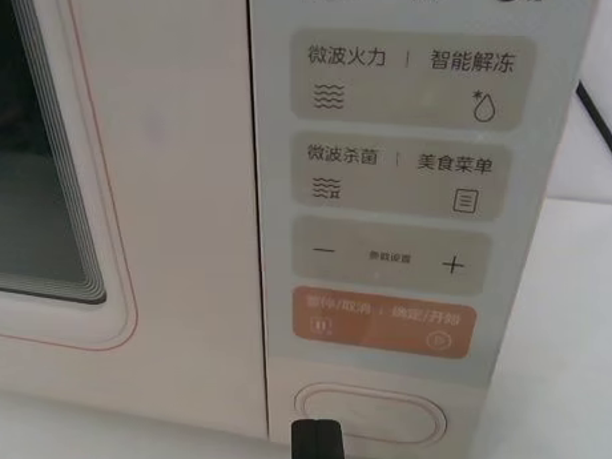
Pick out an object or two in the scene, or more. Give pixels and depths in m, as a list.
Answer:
- orange key (381, 321): 0.169 m
- button (370, 414): 0.193 m

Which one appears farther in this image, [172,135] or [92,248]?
[92,248]

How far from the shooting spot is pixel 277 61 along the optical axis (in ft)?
0.436

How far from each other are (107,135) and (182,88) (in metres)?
0.031

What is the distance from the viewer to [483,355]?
16.9cm

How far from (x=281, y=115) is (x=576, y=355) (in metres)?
0.233

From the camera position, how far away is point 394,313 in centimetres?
16.6

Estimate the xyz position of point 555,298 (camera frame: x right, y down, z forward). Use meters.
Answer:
(0.153, 0.043, 0.324)

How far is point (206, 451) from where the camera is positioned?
0.228m

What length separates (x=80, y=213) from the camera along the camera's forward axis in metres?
0.177

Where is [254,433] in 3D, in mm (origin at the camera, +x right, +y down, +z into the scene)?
(-21, 85, 215)

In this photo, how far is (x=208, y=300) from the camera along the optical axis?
18.2 centimetres

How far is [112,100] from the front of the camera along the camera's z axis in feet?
0.490

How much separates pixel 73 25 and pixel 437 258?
0.390ft

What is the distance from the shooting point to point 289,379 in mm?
192

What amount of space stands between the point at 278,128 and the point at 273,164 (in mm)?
11

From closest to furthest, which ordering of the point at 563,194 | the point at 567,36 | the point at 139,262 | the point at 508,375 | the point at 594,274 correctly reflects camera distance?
the point at 567,36 → the point at 139,262 → the point at 508,375 → the point at 594,274 → the point at 563,194

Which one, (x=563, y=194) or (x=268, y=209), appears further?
(x=563, y=194)
